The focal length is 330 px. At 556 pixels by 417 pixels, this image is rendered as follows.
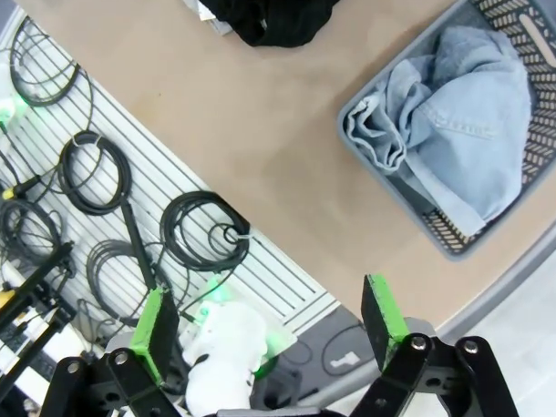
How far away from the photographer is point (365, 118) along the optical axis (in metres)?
0.313

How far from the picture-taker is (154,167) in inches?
24.34

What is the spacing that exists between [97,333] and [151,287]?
11.10 inches

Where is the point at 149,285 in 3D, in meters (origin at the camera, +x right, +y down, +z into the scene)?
(-0.270, 0.162, 0.654)

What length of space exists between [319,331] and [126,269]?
3.837 ft

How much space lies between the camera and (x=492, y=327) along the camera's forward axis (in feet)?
4.401

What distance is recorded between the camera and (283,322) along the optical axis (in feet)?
2.312

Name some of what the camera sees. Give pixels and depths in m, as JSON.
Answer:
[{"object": "denim", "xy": [468, 124], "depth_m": 0.296}]

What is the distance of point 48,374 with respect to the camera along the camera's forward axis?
0.751 meters

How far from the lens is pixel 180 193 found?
2.069ft

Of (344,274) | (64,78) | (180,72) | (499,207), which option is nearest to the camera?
(499,207)

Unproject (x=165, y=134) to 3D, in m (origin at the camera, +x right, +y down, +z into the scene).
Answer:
(-0.161, -0.107, 0.450)

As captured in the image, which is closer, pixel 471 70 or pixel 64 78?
pixel 471 70

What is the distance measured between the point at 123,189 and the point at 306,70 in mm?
425

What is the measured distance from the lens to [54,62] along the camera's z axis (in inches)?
21.74

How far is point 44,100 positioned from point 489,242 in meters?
0.908

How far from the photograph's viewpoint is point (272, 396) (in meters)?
1.705

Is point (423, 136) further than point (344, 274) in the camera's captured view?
No
